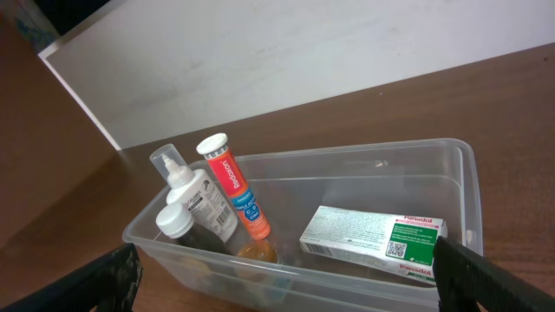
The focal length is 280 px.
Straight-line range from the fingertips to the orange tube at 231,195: 23 cm.
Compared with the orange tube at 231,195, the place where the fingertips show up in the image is lower.
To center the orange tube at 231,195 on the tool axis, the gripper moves 5 cm left and 10 cm down.
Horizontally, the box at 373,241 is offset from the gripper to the right.
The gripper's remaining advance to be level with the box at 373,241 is 12 cm.
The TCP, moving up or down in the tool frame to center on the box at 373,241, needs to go 10 cm down.
